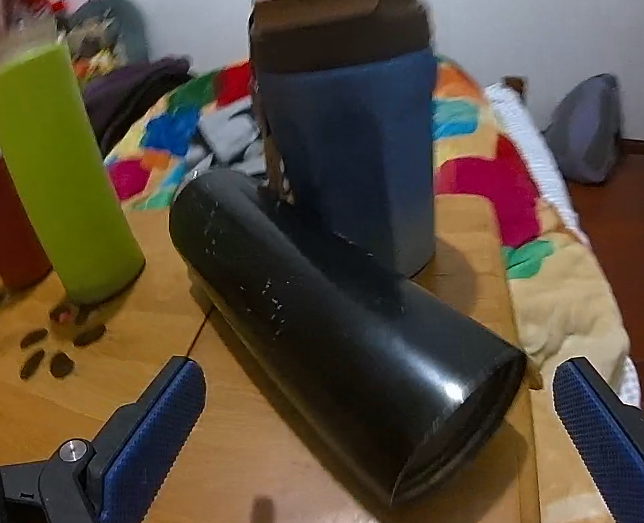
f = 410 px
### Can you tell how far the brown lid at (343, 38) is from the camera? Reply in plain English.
Approximately 13.7 centimetres.

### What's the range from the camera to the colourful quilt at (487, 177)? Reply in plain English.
I'd say 52.7 centimetres.

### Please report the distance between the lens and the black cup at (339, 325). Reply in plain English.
12.7 centimetres, roughly.

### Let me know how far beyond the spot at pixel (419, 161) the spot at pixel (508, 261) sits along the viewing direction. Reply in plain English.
The spot at pixel (508, 261) sits 25.9 centimetres further back.

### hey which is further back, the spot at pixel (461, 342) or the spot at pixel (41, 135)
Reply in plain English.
It's the spot at pixel (41, 135).

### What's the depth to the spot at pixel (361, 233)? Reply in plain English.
19.9 centimetres.

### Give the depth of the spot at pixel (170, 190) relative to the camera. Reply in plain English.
The depth is 68.1 centimetres.

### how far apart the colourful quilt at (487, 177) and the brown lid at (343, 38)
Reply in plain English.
Somewhere around 44.8 centimetres.

